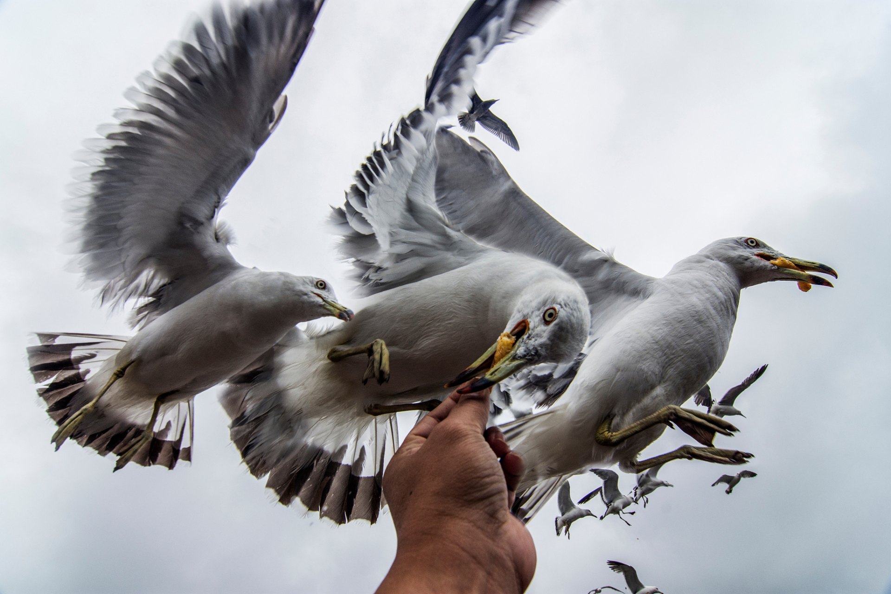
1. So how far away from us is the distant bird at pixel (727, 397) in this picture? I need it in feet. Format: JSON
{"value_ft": 14.0}
